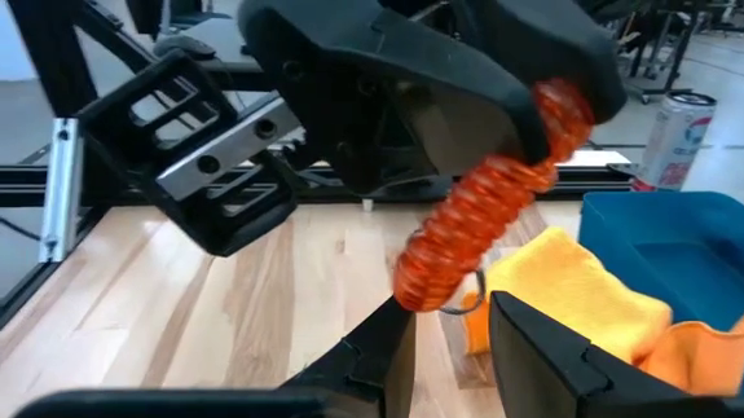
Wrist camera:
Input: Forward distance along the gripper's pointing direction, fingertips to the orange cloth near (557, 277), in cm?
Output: About 21.7 cm
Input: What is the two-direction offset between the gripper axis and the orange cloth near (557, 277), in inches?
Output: Right 4.2 in, down 3.9 in
